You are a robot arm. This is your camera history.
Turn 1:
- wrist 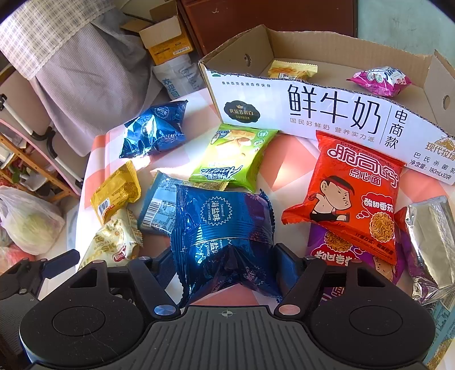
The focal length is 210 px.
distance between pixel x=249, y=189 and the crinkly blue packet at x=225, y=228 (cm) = 8.4
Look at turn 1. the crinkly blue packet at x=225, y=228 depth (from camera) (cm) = 10.8
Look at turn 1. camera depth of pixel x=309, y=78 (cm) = 24.4
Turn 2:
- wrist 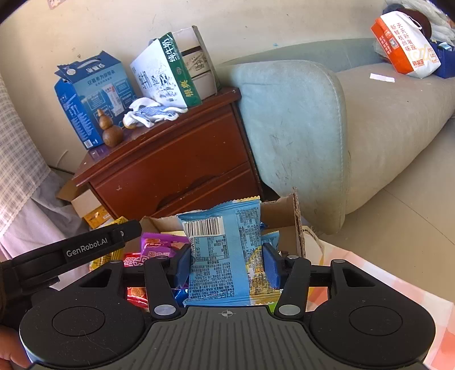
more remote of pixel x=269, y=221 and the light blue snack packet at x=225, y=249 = pixel x=269, y=221
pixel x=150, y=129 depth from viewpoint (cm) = 45.2
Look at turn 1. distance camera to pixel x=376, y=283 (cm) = 6.5
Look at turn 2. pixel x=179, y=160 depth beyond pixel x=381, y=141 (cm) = 14.4
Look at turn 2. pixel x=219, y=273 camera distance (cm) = 12.3
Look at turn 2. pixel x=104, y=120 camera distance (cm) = 42.9
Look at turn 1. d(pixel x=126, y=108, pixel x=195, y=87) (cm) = 23.8
